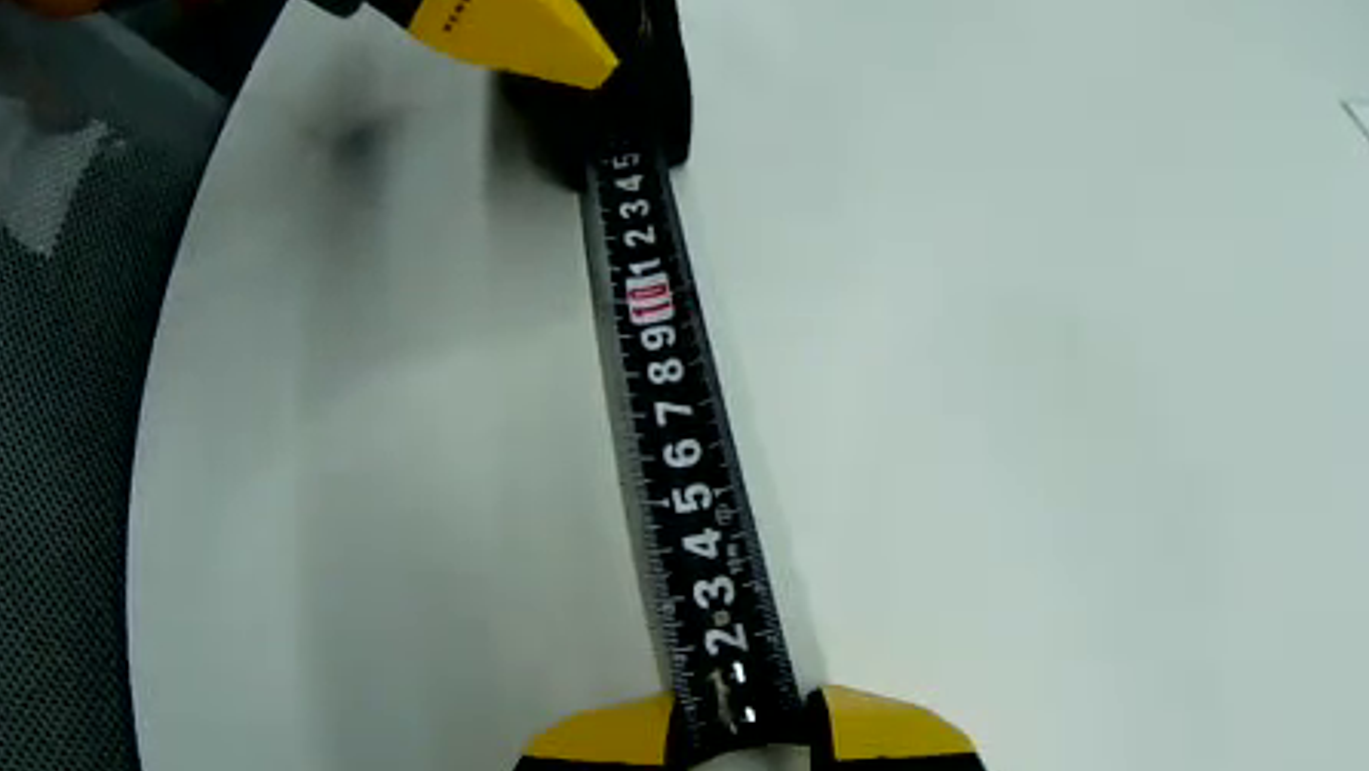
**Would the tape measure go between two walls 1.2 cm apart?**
no

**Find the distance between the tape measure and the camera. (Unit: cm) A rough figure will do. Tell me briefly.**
The depth is 12 cm.

